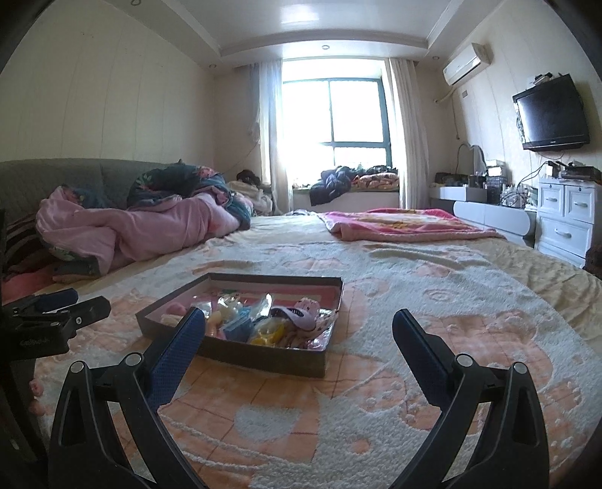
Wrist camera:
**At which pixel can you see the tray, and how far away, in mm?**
(x=263, y=359), 234 millimeters

